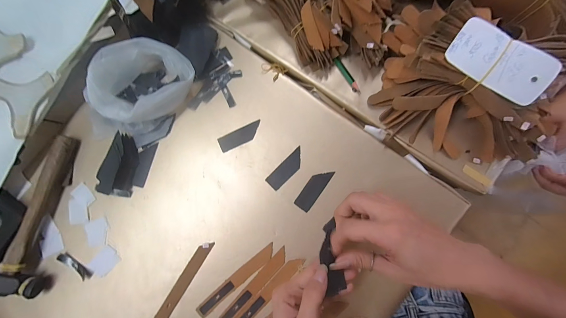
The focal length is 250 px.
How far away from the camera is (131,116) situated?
1.054ft

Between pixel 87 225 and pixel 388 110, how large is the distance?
0.441m

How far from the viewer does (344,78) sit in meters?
0.353

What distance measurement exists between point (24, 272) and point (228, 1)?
1.540 feet

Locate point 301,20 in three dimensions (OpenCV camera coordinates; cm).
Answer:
(2.4, -18.2, 33.2)

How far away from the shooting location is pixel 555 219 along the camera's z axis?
0.980m

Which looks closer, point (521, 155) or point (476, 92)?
point (476, 92)

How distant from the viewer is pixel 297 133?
1.156 ft

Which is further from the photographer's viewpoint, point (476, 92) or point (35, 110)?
point (35, 110)

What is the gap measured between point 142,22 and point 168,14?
0.117ft

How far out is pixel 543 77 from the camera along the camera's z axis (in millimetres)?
260

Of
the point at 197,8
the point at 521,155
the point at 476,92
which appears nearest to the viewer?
the point at 476,92

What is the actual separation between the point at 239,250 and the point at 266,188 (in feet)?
0.292

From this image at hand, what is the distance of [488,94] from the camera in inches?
11.00

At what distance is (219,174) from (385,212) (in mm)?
219

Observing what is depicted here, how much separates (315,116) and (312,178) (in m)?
0.087

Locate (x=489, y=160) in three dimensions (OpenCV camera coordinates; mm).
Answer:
(255, 2, 311)

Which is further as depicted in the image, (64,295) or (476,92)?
(64,295)

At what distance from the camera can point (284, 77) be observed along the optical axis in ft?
1.198

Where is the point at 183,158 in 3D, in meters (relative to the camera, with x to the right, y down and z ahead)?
(-0.141, -0.001, 0.358)

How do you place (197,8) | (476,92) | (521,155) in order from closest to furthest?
(476,92)
(521,155)
(197,8)

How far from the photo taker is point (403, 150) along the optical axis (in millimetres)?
346

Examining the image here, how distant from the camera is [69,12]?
37.7cm
